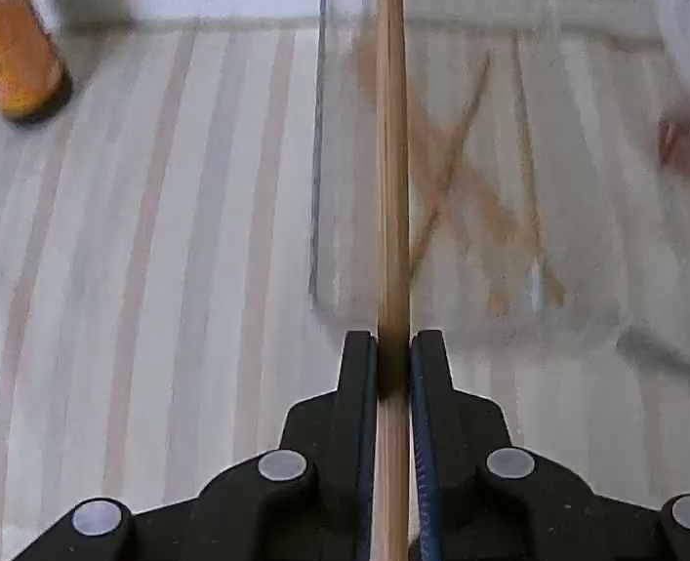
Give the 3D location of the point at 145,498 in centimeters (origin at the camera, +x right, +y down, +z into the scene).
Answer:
(-11.1, 12.4, 30.7)

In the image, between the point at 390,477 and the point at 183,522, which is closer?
the point at 183,522

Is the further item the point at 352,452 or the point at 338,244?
the point at 338,244

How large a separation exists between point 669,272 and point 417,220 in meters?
0.170

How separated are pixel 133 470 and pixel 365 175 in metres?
0.229

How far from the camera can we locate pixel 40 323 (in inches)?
13.42

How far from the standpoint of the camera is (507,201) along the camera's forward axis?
36.7cm

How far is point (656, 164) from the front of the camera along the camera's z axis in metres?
0.375

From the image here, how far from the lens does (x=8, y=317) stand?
1.120ft

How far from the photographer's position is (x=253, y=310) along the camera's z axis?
0.345m

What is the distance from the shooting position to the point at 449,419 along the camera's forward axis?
9.0 centimetres

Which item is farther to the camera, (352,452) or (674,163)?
(674,163)

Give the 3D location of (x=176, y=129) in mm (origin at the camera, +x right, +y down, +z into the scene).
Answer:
(-116, -100, 388)

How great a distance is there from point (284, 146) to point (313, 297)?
0.343ft

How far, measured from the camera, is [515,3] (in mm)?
392

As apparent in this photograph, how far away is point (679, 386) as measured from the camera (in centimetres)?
32.5

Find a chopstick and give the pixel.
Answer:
[391, 134]

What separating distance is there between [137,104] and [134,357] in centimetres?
18.1
